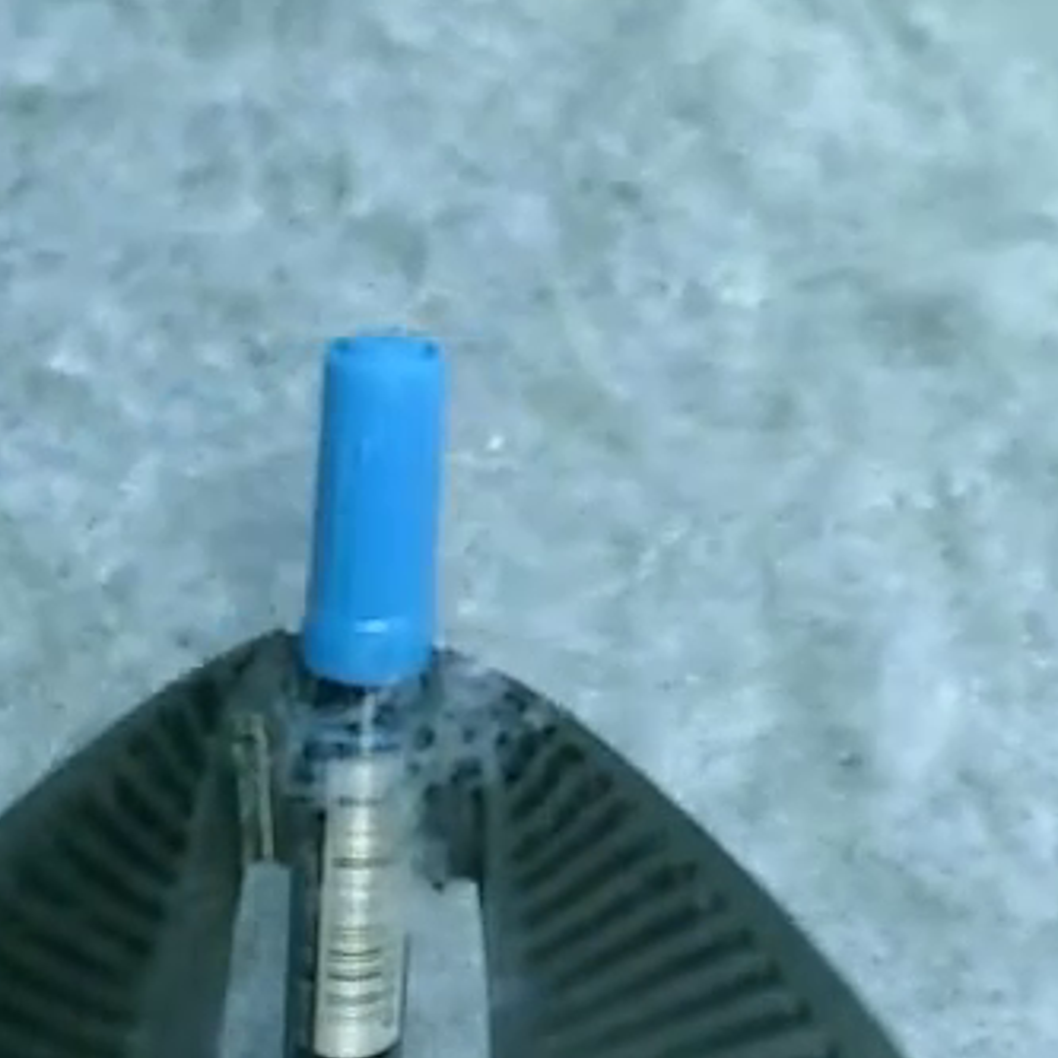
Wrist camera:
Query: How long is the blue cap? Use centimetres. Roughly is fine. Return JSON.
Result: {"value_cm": 3}
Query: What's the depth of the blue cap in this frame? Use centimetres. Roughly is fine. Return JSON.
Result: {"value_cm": 11}
